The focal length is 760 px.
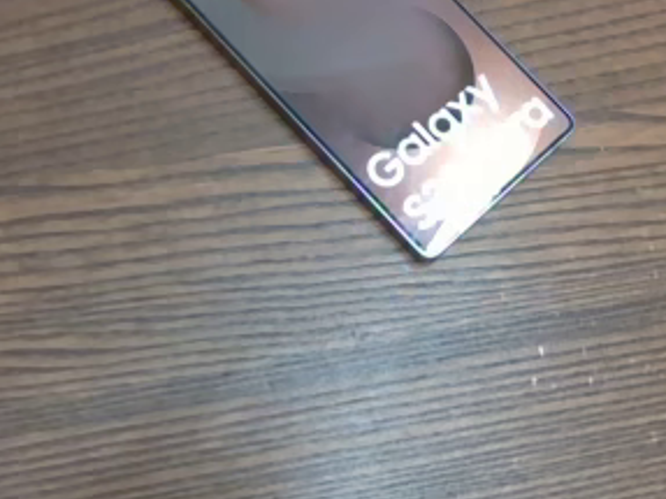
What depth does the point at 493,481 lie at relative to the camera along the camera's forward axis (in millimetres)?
239

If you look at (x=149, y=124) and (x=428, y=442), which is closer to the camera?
(x=428, y=442)

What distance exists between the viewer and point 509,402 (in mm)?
247

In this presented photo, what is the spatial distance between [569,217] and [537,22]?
8.0 centimetres

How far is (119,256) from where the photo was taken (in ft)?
0.821

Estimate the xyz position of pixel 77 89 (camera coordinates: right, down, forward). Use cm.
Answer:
(-8.6, -5.4, 26.6)

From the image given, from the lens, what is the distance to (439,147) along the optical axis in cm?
26.2

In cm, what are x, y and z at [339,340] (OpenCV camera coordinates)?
(0.3, 3.0, 24.8)

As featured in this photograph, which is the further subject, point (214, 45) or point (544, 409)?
point (214, 45)

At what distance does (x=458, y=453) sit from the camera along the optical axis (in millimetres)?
241

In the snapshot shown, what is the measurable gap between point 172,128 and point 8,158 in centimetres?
5.4

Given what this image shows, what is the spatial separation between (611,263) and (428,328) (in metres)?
0.073

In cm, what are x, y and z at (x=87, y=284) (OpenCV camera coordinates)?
(-7.8, 1.1, 24.7)

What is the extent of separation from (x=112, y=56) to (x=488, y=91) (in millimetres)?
132

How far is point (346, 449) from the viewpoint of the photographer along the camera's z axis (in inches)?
9.37

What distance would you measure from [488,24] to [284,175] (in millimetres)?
101

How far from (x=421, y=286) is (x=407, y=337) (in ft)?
0.060

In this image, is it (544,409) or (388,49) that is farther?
(388,49)

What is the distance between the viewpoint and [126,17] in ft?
0.906

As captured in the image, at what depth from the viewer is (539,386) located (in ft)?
0.817

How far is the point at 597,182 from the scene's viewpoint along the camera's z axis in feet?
0.899
